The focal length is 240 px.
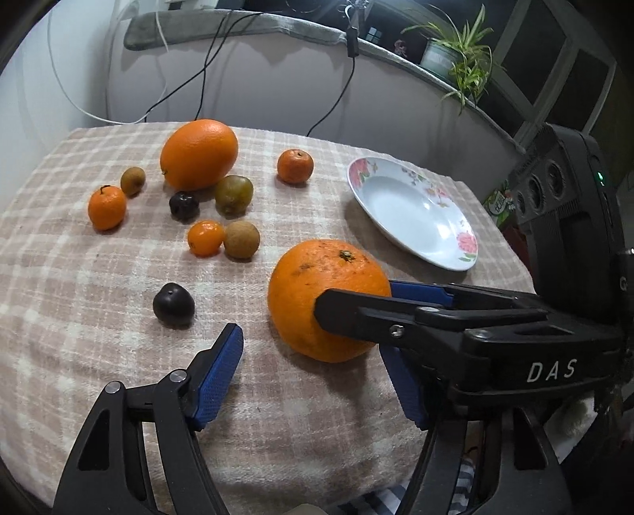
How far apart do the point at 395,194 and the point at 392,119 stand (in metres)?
0.320

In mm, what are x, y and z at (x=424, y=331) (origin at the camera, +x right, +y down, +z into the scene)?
(35, 22, 69)

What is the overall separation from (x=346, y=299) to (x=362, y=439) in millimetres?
95

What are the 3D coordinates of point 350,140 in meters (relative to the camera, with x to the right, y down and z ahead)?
(0.090, -0.289, 0.517)

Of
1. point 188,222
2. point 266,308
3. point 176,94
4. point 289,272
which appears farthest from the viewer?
point 176,94

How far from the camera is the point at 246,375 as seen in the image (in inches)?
4.86

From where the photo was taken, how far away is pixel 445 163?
595 millimetres

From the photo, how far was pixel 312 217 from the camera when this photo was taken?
0.744ft

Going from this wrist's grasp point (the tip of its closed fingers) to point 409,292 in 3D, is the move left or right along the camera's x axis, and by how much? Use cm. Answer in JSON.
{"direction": "right", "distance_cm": 6.5}

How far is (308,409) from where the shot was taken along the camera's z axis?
0.397ft

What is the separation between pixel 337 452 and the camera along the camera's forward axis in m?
0.107

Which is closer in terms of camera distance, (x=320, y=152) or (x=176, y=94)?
(x=320, y=152)

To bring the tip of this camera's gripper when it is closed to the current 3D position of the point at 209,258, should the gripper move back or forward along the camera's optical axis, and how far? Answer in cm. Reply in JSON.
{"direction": "forward", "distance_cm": 3.2}

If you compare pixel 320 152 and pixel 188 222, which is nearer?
pixel 188 222

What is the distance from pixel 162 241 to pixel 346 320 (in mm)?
147

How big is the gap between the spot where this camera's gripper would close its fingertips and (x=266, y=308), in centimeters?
3.8

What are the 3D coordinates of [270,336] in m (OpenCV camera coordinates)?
(-0.026, 0.045, 0.143)

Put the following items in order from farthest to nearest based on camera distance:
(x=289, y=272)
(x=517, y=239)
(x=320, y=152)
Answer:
(x=517, y=239) > (x=320, y=152) > (x=289, y=272)

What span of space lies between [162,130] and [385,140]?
0.486m

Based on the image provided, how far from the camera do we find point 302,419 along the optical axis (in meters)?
0.116

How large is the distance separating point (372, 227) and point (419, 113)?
435 millimetres

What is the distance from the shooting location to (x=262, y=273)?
169mm

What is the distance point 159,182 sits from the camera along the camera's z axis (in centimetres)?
19.4

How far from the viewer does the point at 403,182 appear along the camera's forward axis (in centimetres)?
29.8

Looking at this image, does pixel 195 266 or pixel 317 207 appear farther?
pixel 317 207

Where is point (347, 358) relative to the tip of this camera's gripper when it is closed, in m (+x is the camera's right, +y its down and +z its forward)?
(0.019, 0.016, -0.008)

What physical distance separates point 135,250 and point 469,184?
0.883m
